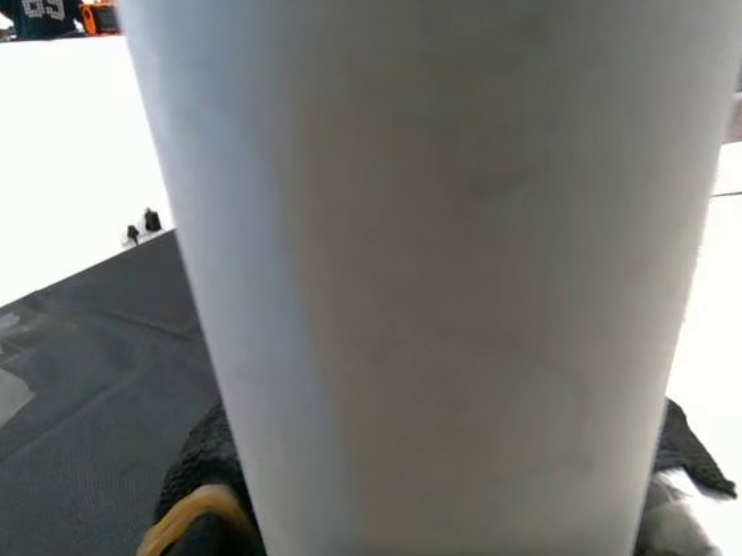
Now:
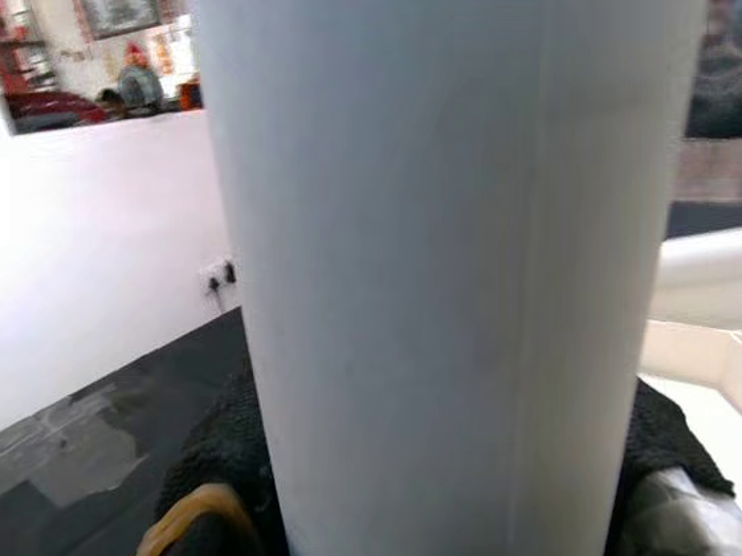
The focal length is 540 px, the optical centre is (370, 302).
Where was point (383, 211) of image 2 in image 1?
out of view
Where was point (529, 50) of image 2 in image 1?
out of view
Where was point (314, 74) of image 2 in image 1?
out of view
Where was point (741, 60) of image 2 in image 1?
out of view
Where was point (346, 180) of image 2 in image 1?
out of view
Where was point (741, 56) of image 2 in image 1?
out of view
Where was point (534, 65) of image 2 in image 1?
out of view
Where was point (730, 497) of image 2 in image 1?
on the gripper
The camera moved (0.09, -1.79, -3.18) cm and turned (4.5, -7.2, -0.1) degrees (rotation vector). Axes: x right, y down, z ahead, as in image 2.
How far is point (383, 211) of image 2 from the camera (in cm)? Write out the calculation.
Match in image 1: out of view, so can't triangulate
Depth by eye ≈ 5.2 cm
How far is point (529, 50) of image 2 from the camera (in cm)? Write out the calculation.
Match in image 1: out of view, so can't triangulate
Depth by eye ≈ 4.6 cm
